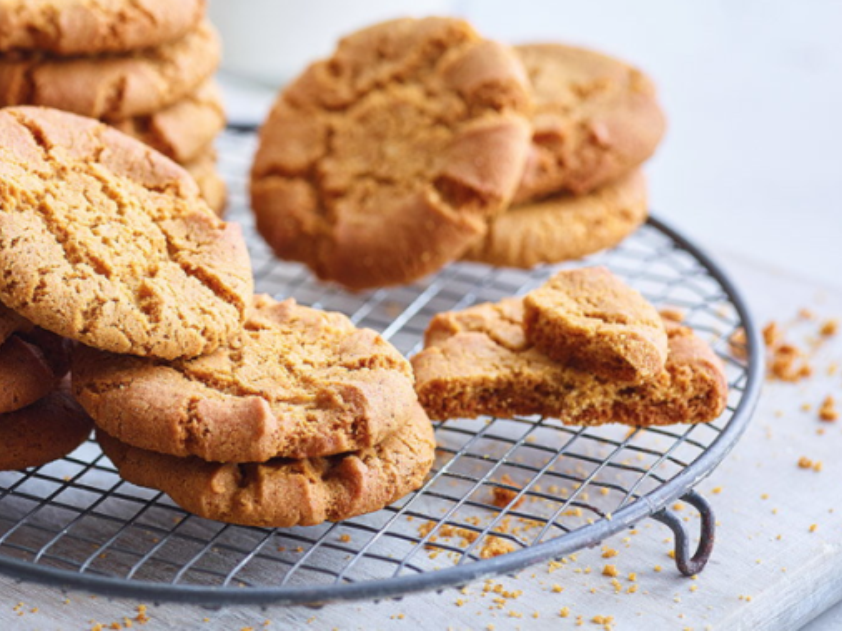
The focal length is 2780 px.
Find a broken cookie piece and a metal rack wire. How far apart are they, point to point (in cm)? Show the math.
Broken cookie piece: pixel (556, 387), depth ≈ 62.8 cm
Metal rack wire: pixel (388, 545), depth ≈ 62.1 cm
Difference across the image ≈ 5.2 cm
Depth difference = 62.8 - 62.1 = 0.7 cm
Distance = sqrt(difference across the image^2 + depth difference^2) = sqrt(5.2^2 + 0.7^2) = 5.2 cm
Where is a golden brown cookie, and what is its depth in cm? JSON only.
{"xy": [255, 392], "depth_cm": 59.5}
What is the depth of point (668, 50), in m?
0.927
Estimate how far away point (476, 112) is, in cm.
70.6
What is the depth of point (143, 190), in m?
0.637
